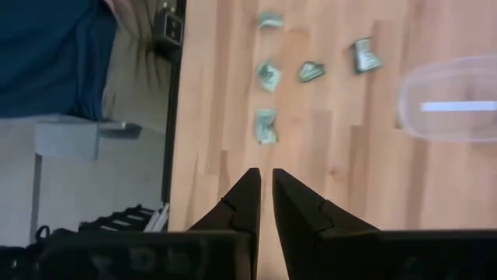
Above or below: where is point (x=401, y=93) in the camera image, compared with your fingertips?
In the camera image, point (x=401, y=93) is above the fingertips.
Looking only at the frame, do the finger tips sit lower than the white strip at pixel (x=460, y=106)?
Yes.
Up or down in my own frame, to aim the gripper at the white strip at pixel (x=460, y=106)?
It's down.
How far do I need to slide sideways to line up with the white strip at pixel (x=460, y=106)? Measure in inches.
10.9 inches to the right, more or less.
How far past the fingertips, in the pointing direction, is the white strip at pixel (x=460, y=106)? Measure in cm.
23.7 centimeters more.
